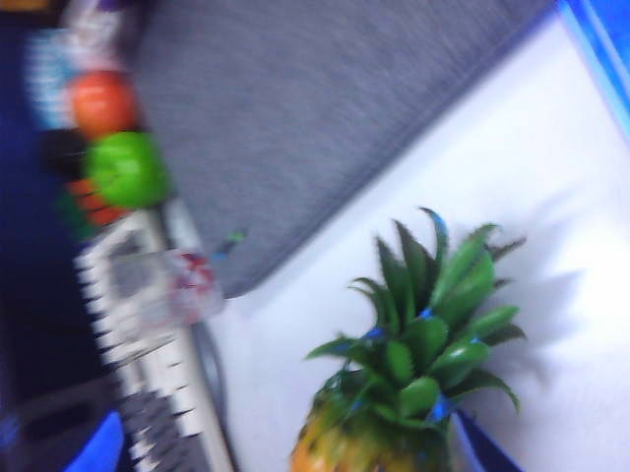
**Question:** From the pineapple, is the gripper toward the right or left edge of the image?
A. right
B. left
**Answer:** B. left

**Question:** To get the green apple over to the pineapple, would it have to go right or left in the image?
A. left
B. right
**Answer:** B. right

**Question:** To get to the green apple, which way along the depth axis does the pineapple move, closer to the camera or farther from it?
A. farther
B. closer
**Answer:** A. farther

**Question:** Is the green apple located up or down from the pineapple, as seen in the picture?
A. up
B. down
**Answer:** A. up

